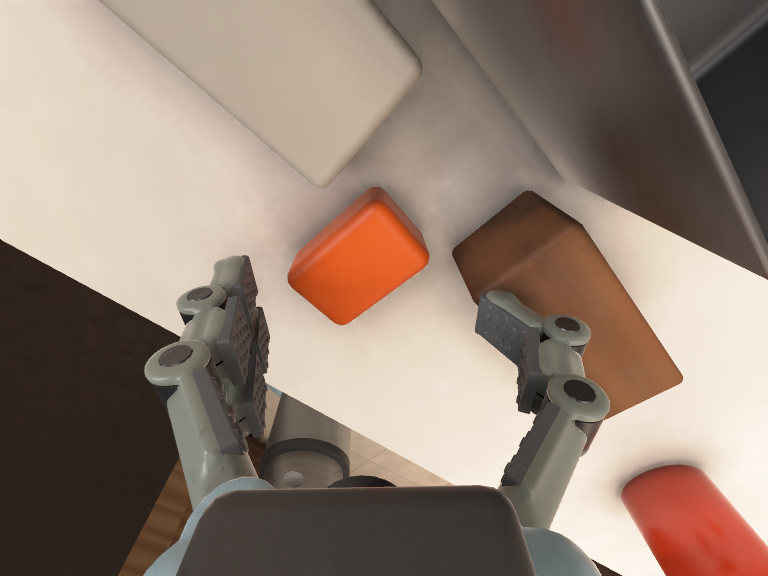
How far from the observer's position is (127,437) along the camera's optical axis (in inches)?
30.92

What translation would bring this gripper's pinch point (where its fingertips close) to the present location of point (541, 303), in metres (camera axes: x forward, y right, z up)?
(-0.008, 0.068, -0.001)

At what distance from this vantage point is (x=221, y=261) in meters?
0.130

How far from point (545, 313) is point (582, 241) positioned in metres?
0.034

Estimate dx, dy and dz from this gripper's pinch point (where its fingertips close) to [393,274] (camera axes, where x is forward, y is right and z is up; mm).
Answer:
(4, 7, 11)

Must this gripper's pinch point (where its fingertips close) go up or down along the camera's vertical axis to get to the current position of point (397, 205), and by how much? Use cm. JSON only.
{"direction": "up", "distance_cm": 4.5}

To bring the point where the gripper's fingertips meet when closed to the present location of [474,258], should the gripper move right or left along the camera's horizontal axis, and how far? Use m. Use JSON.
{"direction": "right", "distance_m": 0.045}

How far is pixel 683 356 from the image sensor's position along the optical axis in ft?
0.744

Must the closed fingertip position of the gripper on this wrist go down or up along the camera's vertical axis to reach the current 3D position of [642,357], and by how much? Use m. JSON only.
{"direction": "down", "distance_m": 0.028}

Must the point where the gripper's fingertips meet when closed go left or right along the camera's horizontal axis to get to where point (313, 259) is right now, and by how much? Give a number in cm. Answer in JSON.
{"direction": "left", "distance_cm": 2.9}

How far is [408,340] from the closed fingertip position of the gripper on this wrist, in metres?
0.074

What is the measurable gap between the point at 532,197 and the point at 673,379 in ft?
0.385

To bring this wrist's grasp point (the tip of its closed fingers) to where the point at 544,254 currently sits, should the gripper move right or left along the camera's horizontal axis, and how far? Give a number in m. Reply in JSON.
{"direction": "right", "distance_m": 0.064}

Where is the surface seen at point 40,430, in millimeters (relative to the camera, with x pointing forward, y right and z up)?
(688, -717, -297)

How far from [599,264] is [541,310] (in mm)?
28

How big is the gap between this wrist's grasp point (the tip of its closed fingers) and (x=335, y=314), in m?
0.027

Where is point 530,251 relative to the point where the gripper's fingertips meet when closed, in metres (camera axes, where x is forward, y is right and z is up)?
(-0.016, 0.060, 0.019)

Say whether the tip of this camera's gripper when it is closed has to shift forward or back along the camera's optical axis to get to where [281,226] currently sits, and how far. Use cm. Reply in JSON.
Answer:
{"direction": "forward", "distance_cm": 2.3}

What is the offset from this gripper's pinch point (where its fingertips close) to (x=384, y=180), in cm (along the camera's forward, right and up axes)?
(1.3, 0.3, 5.7)

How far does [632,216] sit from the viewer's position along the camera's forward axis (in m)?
0.172
